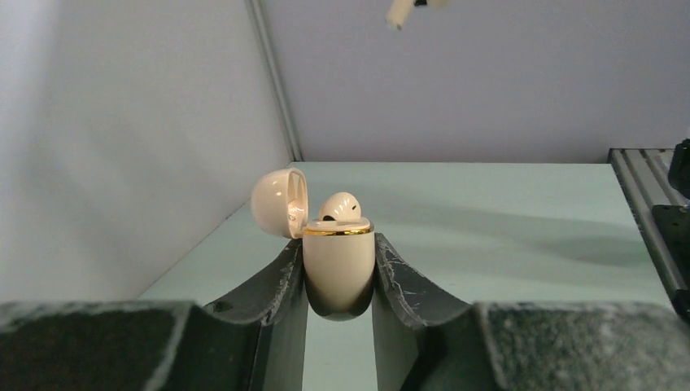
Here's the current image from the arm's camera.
Operator: What's the camera depth reading for the point at (x=133, y=234)? Reply in plain English.
Robot: 570 mm or so.
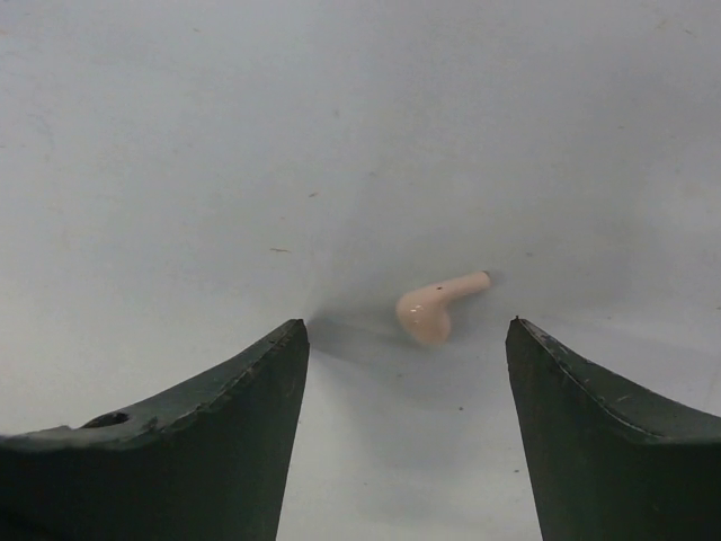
Operator: What's the camera depth reading for the point at (x=85, y=74)? Reply in plain English.
Robot: 138 mm or so.
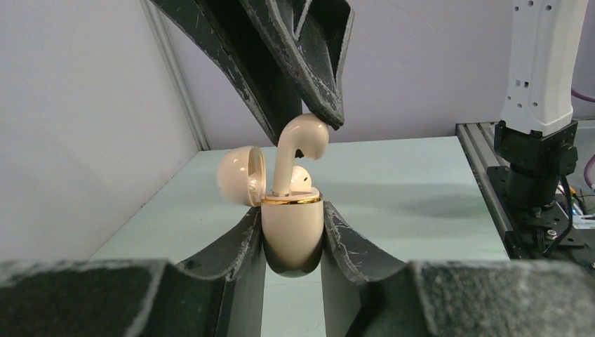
Operator: What's the camera depth reading for the point at (x=128, y=57)? Reply in plain English.
Robot: 698 mm or so.
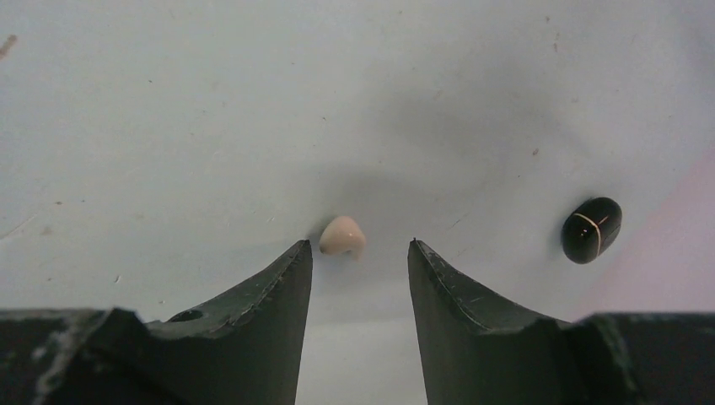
Operator: What's the camera depth reading for the point at (x=161, y=195)? Reply in plain English.
Robot: 113 mm or so.
